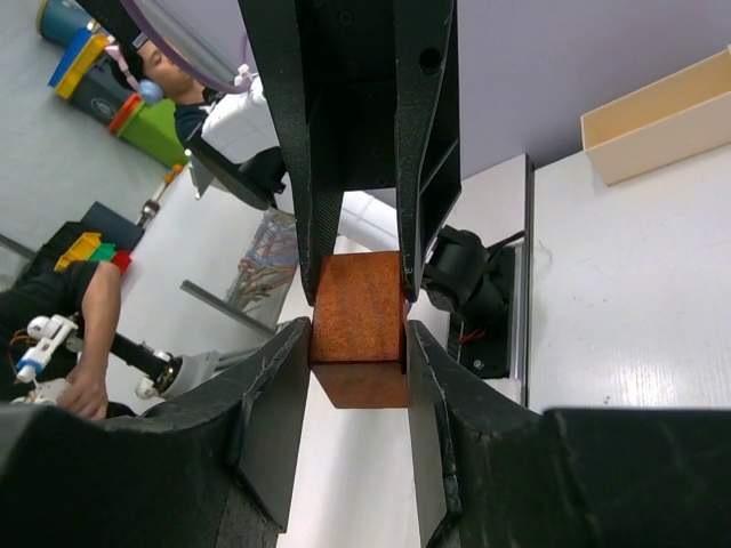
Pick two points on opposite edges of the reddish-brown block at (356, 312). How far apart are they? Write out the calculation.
Actual span ~ 5.7 cm
Edges: (355, 253), (359, 407)
Span in pixels = sqrt((359 - 355)**2 + (407 - 253)**2) = 154 px
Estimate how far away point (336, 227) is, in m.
0.186
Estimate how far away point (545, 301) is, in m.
0.567
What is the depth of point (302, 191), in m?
0.158
